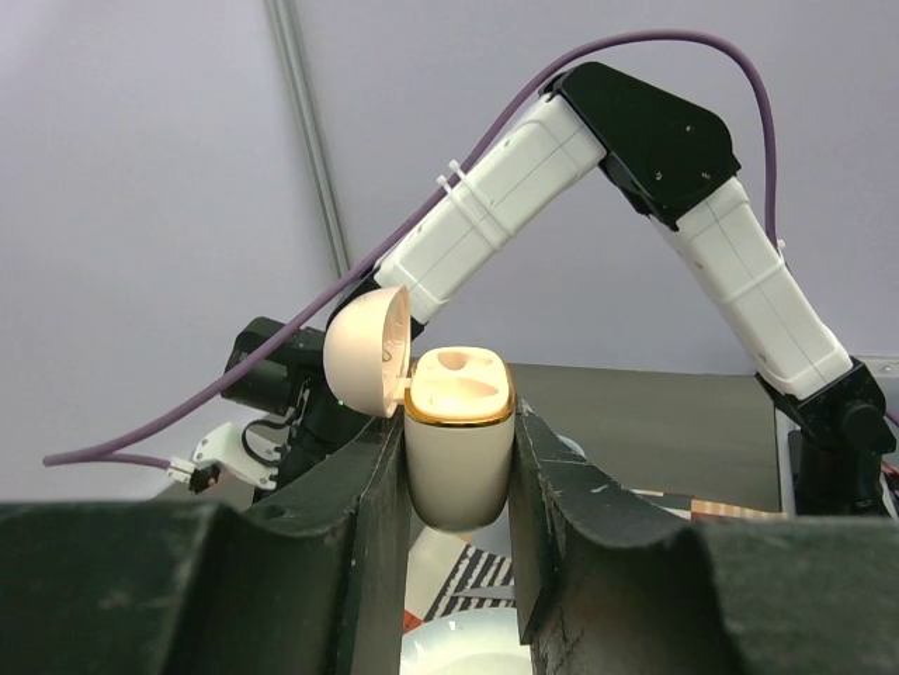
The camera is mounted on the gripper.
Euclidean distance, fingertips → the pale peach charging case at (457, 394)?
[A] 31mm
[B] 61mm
A

